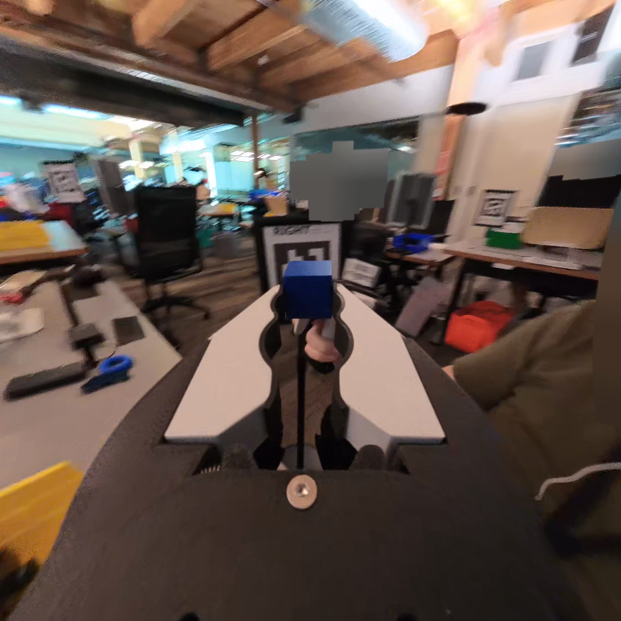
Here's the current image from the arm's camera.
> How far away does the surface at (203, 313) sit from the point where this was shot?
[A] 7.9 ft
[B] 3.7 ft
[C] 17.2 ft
[A]
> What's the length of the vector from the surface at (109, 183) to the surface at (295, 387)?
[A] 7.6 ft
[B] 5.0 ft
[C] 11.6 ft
[B]
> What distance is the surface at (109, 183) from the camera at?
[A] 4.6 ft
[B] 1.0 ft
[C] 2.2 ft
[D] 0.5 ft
[A]
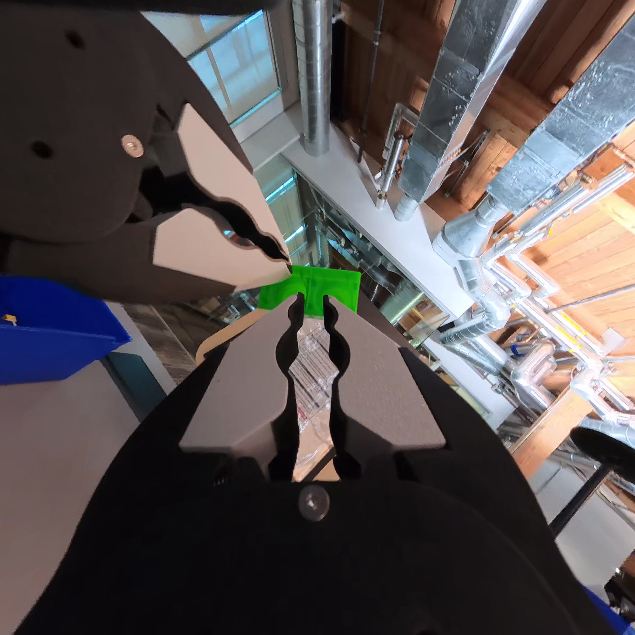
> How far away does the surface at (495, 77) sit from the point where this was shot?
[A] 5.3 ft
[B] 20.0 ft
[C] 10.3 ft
[A]
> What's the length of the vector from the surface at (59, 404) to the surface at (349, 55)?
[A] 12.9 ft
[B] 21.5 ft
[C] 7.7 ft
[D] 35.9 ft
[A]
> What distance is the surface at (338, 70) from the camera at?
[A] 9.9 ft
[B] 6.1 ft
[A]
